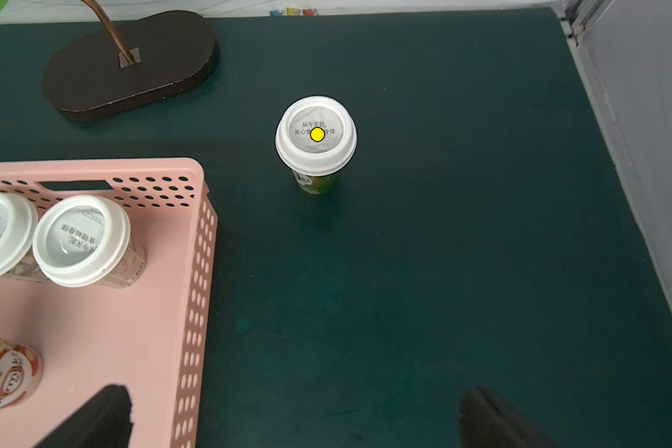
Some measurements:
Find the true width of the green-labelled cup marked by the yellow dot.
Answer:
It's about 7.0 centimetres across.
